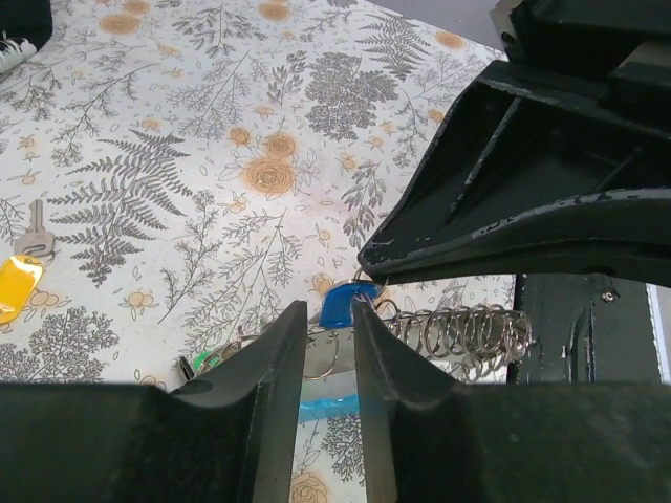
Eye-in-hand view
### Would the silver key need to be nudged right or left to be horizontally centred in the image?
right

### Against the silver key, is the blue plastic tag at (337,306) positioned right or left in this shot?
right

### From the camera's viewpoint, does the blue plastic tag sit closer or farther than the silver key?
closer

